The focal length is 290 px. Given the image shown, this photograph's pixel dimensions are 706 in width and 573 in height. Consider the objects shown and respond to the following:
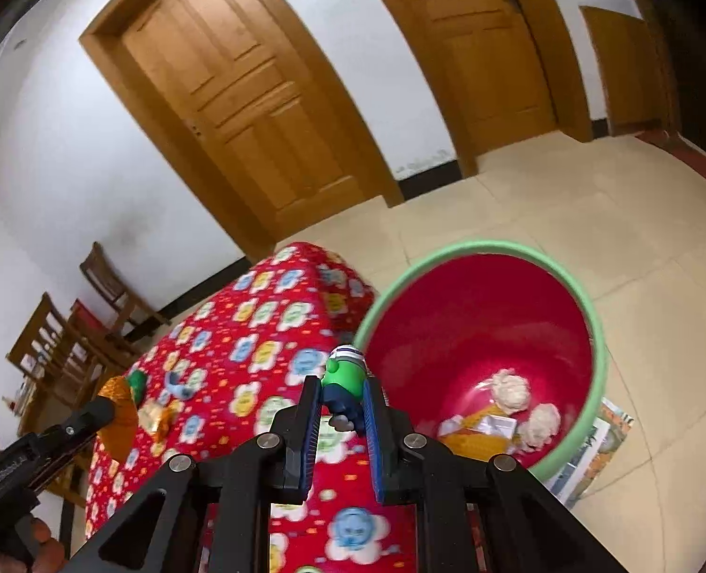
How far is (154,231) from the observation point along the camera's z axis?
1531 millimetres

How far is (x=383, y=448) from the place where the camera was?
0.240 feet

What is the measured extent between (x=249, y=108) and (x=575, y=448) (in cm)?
175.4

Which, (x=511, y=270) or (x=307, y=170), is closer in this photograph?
(x=511, y=270)

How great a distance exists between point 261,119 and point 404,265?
1115 mm

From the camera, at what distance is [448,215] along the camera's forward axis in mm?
1275

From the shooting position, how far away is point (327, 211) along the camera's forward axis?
1.760 metres

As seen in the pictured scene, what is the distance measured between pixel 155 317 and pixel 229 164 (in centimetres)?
130.5

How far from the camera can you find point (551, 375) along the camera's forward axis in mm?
320

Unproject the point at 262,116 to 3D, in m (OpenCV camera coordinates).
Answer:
(-0.485, -0.945, 1.352)

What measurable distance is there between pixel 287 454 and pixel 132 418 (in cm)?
15.0

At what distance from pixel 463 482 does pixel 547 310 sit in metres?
0.261

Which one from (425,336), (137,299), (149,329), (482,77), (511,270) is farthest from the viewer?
(149,329)

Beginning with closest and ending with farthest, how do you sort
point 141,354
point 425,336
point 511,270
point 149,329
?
point 511,270 → point 425,336 → point 141,354 → point 149,329

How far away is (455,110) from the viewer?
117.9cm

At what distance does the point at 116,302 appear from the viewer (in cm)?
181.1

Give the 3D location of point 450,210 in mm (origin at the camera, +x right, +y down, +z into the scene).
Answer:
(458, -363, 1296)

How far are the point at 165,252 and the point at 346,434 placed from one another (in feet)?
6.362

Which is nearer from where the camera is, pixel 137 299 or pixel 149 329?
pixel 137 299

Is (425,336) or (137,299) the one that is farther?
(137,299)

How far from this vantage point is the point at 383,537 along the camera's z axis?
0.389 feet

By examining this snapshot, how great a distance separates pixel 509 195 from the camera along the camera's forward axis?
3.848 ft

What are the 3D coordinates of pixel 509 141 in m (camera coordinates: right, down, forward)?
(0.962, -0.914, 1.454)
